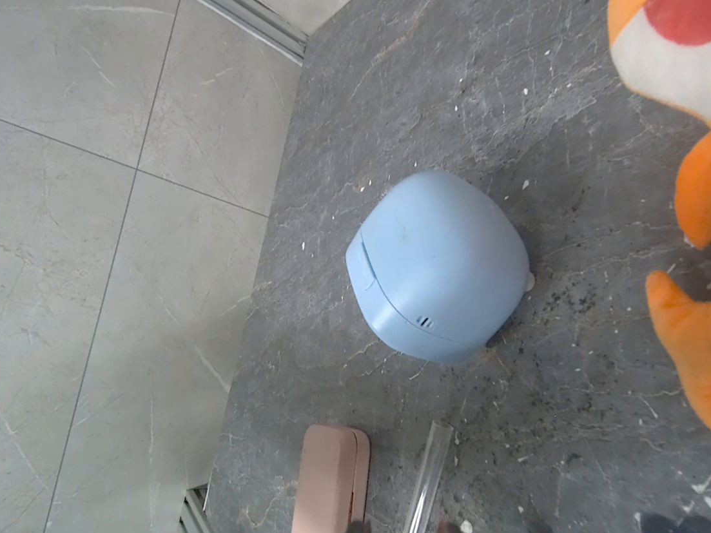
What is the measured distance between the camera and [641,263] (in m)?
0.21

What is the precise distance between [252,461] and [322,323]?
0.20 meters

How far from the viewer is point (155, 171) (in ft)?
2.27

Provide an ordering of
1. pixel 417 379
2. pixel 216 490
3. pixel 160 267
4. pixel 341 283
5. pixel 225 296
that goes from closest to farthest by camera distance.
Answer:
1. pixel 417 379
2. pixel 341 283
3. pixel 216 490
4. pixel 160 267
5. pixel 225 296

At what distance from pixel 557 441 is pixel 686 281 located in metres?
0.10

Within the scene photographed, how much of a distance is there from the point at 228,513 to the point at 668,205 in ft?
1.92

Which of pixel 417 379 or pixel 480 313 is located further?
pixel 417 379

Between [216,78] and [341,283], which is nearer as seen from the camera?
[341,283]

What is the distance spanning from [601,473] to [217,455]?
1.869 ft

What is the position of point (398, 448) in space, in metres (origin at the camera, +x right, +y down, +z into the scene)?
(0.035, 0.135, 0.334)

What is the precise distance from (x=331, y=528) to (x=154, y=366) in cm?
44.8

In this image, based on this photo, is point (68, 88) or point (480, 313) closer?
point (480, 313)

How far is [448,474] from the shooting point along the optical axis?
0.29 metres

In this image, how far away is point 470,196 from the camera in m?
0.24

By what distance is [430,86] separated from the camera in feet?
1.36

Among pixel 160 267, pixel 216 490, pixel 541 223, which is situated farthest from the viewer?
pixel 160 267

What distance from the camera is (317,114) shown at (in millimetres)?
635

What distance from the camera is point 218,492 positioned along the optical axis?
607 millimetres

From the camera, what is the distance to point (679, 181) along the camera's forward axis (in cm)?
17.9

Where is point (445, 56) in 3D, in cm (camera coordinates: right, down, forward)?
(8.6, -18.1, 40.6)

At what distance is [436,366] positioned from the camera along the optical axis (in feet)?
1.05

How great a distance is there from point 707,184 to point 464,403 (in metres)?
0.19

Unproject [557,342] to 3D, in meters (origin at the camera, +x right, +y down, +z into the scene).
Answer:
(0.120, 0.042, 0.241)
